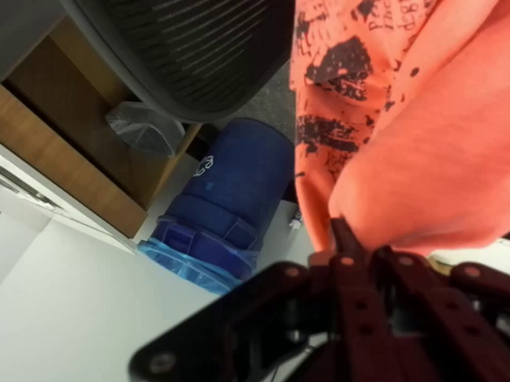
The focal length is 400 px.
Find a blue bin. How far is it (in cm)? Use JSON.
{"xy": [237, 188], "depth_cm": 211.3}
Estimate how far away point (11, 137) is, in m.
1.367
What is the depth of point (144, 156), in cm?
230.3
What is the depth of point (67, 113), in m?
2.012
